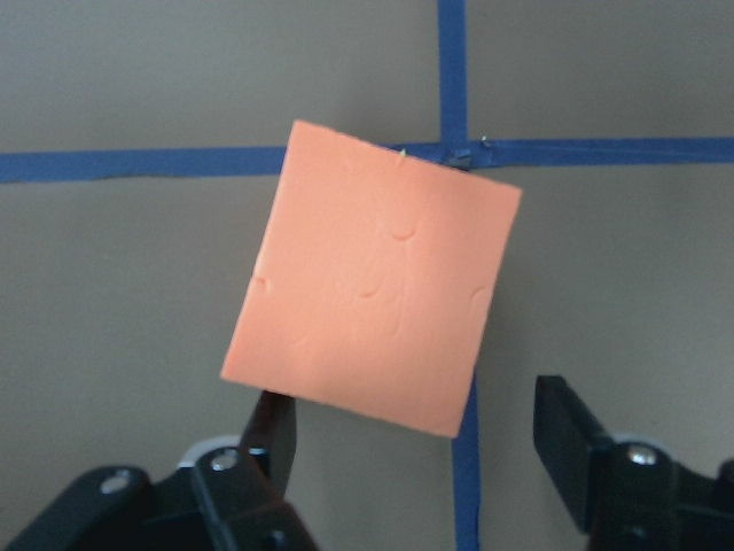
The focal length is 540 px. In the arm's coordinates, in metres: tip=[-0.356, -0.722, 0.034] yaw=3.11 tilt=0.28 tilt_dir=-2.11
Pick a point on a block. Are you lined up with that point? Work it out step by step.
Block: at (362, 316)
Going straight down, the gripper lands at: (414, 403)
Error right in the image ≈ -0.018 m
Error up in the image ≈ 0.026 m
Image right, in the arm's axes = (cos(yaw), sin(yaw)) = (cos(3.11), sin(3.11)) = (-1.000, 0.032)
Image up, in the arm's axes = (-sin(yaw), cos(yaw)) = (-0.032, -1.000)
Move = error right * image right + error up * image up = -0.018 * (-1.000, 0.032) + 0.026 * (-0.032, -1.000) = (0.017, -0.027) m
Target = tip + move = (-0.356, -0.722) + (0.017, -0.027) = (-0.339, -0.749) m
Distance to move = sqrt(0.017^2 + (-0.027)^2) = 0.032 m
Lined up (within 0.02 m)? 0.032 >= 0.02, so no
